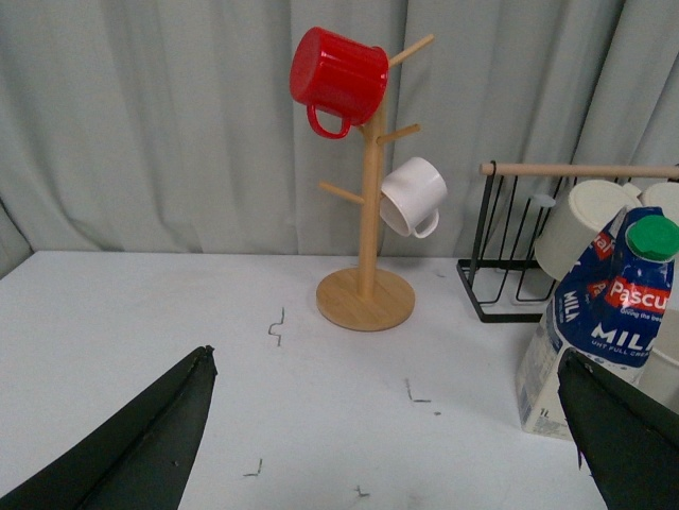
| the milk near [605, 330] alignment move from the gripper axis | 17.6 centimeters right, 11.8 centimeters down |
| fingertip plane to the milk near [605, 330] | 15.1 centimeters |
